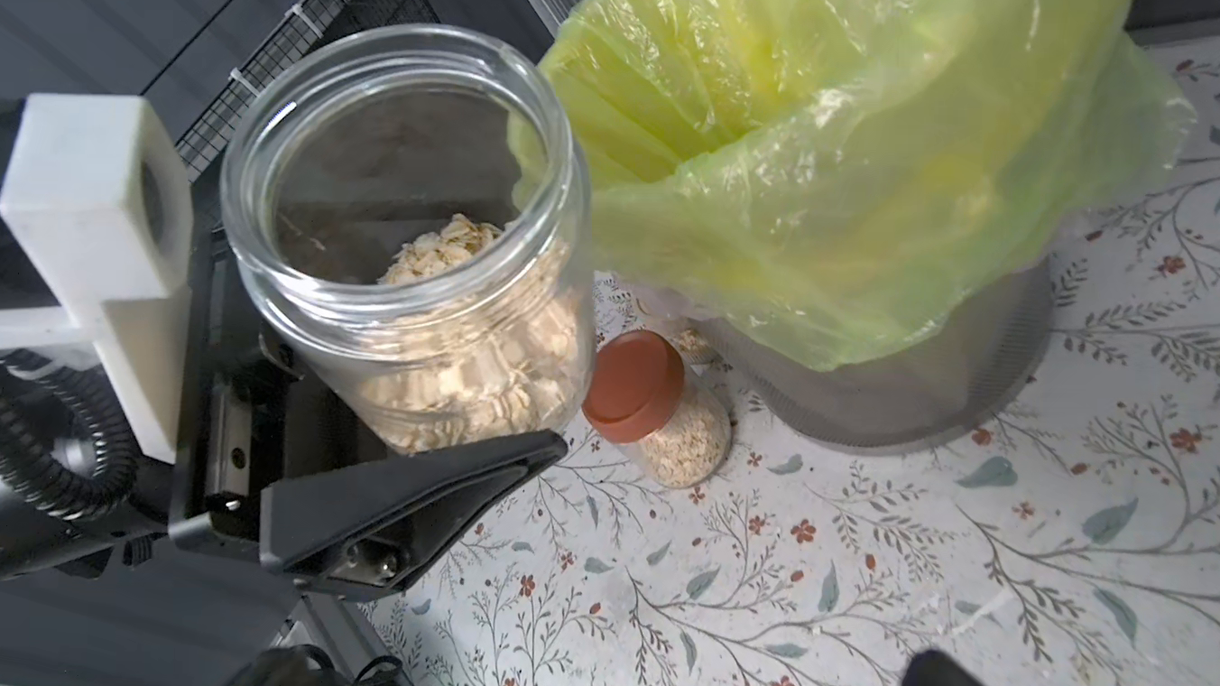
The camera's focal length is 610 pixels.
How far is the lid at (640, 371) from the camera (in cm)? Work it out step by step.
Actual size ≈ 8.1 cm
Opposite edges: (620, 443), (652, 332)
Size in pixels = √((652 - 620)² + (443 - 332)²) = 116 px
Distance from the camera = focal length · actual size / size in pixels = 610 · 8.1 / 116 = 42.6 cm
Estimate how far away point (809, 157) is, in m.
0.209
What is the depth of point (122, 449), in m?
0.161
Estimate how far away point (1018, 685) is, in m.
0.322
